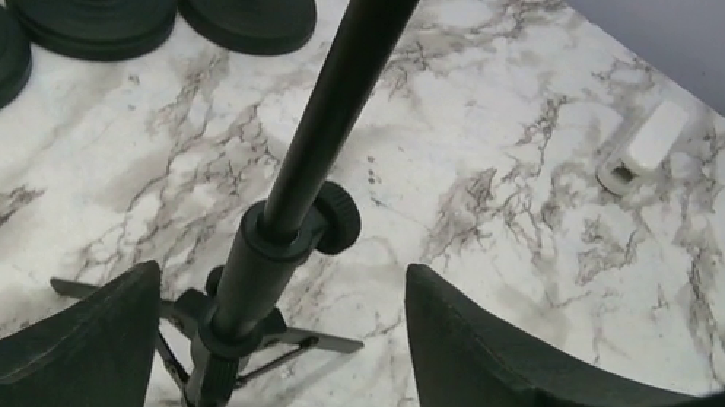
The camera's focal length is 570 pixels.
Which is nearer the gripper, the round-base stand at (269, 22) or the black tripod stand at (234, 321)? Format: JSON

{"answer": "black tripod stand"}

